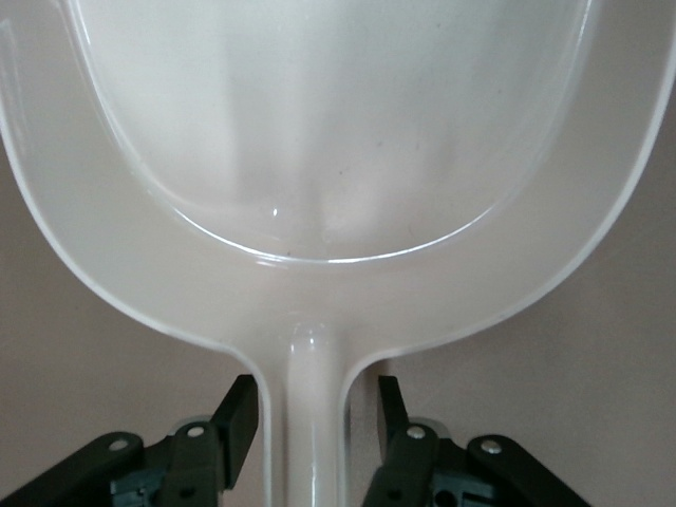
How much more depth does point (560, 352) have than the handle @ (312, 370)?
(1) 90mm
(2) 194mm
(3) 41mm
(4) 19mm
Answer:
(3) 41mm
please estimate depth for point (612, 266)
(1) 301mm
(2) 180mm
(3) 503mm
(4) 108mm
Answer:
(2) 180mm
Estimate the real-world distance between point (538, 269) and the handle @ (312, 370).
(1) 87mm
(2) 57mm
Answer:
(1) 87mm
how far away is point (61, 369) from the camera in this shot
(1) 156mm
(2) 105mm
(3) 230mm
Answer:
(3) 230mm
Point (34, 85) closer than 59mm to the lens?
(1) Yes
(2) No
Answer:
(2) No
Measure the straight-line distance from point (61, 369) to point (34, 85).
(1) 74mm
(2) 35mm
(3) 158mm
(4) 336mm
Answer:
(3) 158mm
Estimate depth: point (538, 269).
(1) 205mm
(2) 134mm
Answer:
(2) 134mm
Let me know the depth of point (599, 201).
(1) 82mm
(2) 212mm
(3) 132mm
Answer:
(3) 132mm
